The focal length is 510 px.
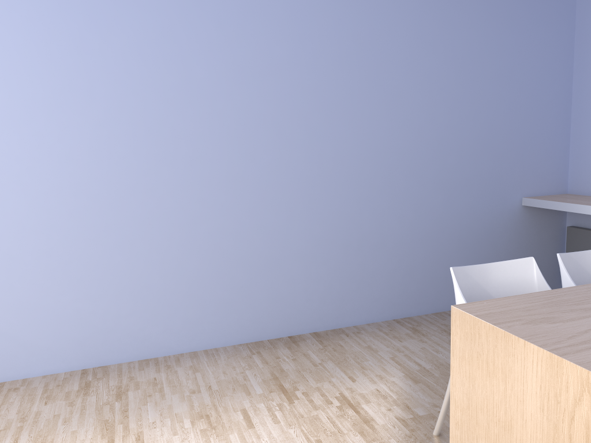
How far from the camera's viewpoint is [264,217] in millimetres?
3399

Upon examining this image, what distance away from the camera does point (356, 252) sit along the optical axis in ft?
12.0

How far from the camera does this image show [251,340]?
11.4ft

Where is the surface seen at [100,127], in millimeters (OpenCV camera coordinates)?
(-1147, -554, 3005)

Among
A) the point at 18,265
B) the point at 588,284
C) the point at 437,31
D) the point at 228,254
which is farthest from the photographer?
the point at 437,31

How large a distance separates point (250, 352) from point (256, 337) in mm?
191

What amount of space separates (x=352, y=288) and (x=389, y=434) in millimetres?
1426

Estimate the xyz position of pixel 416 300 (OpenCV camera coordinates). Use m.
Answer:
(0.92, 0.60, 3.88)

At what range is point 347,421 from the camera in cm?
246

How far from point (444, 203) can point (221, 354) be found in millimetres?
1950

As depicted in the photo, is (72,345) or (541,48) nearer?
(72,345)

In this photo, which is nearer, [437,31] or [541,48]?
[437,31]

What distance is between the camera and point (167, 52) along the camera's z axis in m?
3.07

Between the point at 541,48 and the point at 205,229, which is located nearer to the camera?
the point at 205,229

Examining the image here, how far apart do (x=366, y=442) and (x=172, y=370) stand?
4.39 feet

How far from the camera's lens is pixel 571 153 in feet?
13.6

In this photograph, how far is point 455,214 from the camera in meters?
3.88

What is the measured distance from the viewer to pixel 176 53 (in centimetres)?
309

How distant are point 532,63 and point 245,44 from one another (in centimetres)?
225

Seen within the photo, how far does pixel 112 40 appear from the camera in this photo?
296 centimetres

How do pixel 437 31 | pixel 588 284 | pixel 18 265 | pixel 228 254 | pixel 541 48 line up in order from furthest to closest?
pixel 541 48 > pixel 437 31 > pixel 228 254 > pixel 18 265 > pixel 588 284

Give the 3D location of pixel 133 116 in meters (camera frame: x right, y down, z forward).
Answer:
(-0.97, -0.63, 3.05)

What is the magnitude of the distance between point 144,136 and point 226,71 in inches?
25.6
